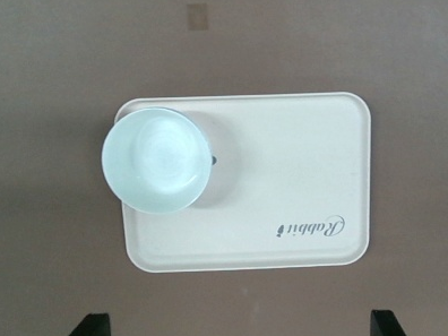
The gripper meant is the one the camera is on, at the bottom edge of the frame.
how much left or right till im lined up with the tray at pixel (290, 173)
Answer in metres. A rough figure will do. right by 0.03 m
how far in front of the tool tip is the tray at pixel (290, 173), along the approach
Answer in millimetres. 385 mm
